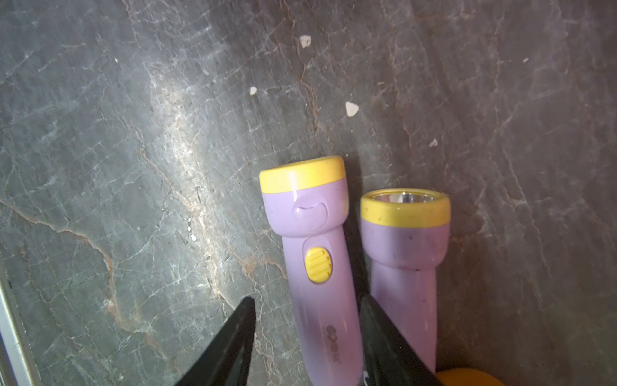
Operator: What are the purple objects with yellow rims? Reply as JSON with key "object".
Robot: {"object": "flashlights"}
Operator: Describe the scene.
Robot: Two light purple flashlights with yellow rims lie side by side on a dark grey, veined surface. Two dark gripper fingers reach in from the bottom edge, and part of a rounded orange object shows at the lower right. A bright glare falls on the left side of the surface.
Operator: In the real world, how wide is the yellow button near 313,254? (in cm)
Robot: 1.3 cm
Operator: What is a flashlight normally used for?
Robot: It is used to light up dark places.
